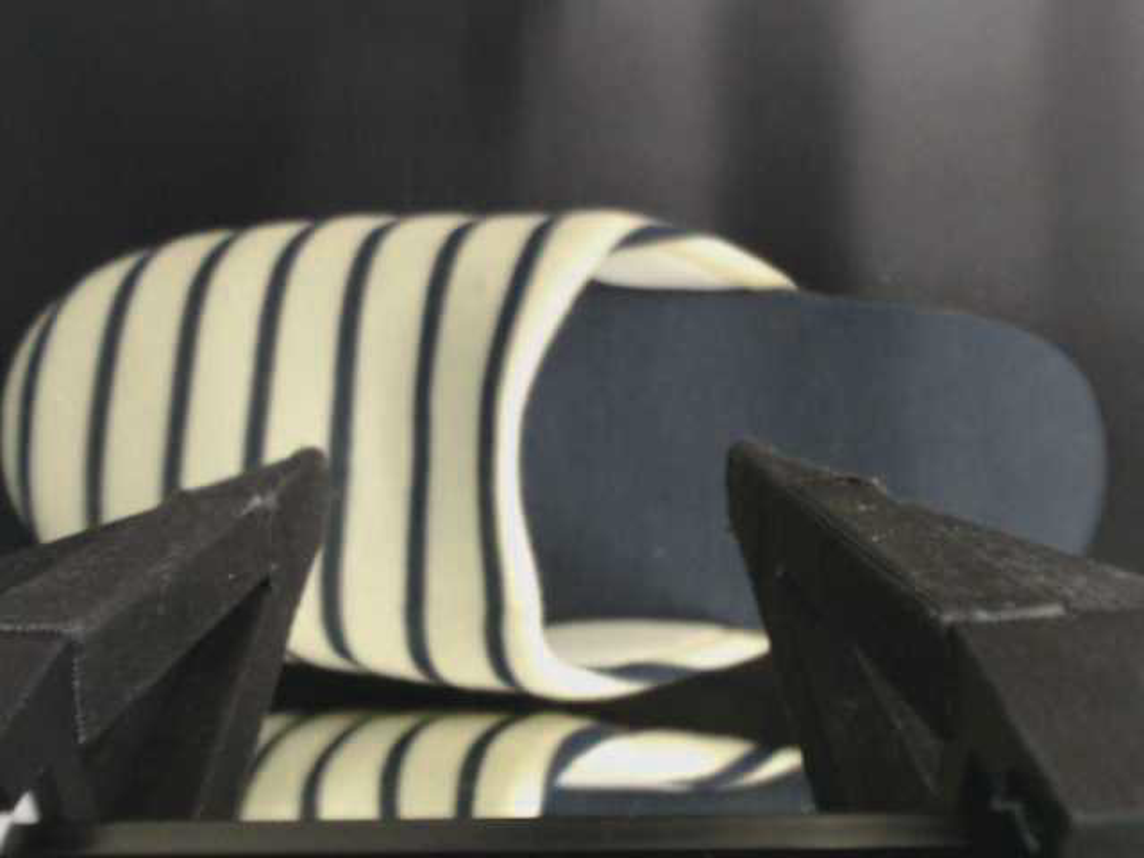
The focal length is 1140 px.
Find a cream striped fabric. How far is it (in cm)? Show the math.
Position in the image: (379, 340)
Endpoints: (373, 670), (404, 219)
Size in the image = √((404 - 373)² + (670 - 219)²) = 452 px
True size ≈ 9.8 cm
Distance from the camera = focal length · true size / size in the image = 1140 · 9.8 / 452 = 24.7 cm
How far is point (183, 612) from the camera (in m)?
0.11
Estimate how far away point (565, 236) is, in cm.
23.6
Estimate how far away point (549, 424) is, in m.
0.26
